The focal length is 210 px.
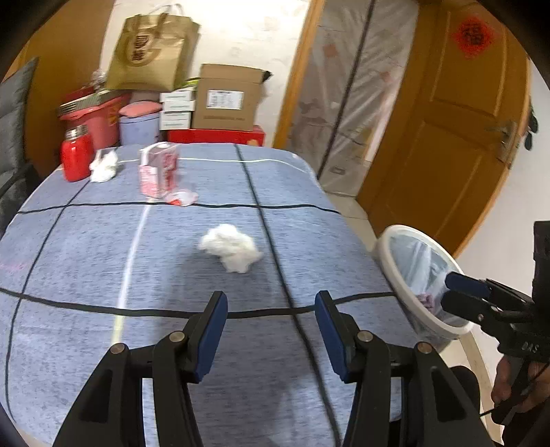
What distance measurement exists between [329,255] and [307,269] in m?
0.042

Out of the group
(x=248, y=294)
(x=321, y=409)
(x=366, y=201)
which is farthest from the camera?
(x=366, y=201)

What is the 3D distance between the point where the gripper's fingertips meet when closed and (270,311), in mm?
58

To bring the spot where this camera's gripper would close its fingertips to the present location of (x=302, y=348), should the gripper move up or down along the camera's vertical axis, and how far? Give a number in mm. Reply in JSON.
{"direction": "down", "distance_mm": 55}

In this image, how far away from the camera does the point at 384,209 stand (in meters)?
1.245

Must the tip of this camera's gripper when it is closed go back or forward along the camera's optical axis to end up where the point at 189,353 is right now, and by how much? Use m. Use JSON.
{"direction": "back", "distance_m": 0.061}

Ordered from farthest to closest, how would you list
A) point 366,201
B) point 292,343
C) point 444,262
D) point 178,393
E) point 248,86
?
point 366,201 > point 248,86 > point 444,262 > point 292,343 > point 178,393

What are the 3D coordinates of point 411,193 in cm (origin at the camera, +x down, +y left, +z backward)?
(-26.0, -77.0, -97.0)

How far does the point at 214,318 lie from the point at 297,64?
104.5 cm

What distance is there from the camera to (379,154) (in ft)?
4.316

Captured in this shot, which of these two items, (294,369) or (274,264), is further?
(274,264)

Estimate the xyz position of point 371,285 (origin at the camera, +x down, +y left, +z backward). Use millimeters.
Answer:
(55, -119, -230)

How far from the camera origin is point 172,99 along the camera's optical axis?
1.918 feet

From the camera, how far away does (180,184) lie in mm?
308

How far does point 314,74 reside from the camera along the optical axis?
3.154ft

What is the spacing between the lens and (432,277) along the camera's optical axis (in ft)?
1.205

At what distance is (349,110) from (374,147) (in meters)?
0.372

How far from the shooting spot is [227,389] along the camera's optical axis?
0.121 meters

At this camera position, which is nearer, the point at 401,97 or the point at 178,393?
the point at 178,393

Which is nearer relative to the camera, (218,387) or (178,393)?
(178,393)

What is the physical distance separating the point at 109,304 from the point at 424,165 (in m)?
1.283

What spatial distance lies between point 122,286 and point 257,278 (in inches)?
5.34

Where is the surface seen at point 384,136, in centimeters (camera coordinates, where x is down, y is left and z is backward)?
(-75.4, -81.4, -124.1)

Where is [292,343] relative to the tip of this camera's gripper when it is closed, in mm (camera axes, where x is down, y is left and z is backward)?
(51, -17, -30)

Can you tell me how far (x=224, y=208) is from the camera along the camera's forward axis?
28.2 centimetres

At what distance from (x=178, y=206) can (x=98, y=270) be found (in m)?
0.138

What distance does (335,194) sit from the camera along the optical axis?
1.613 metres
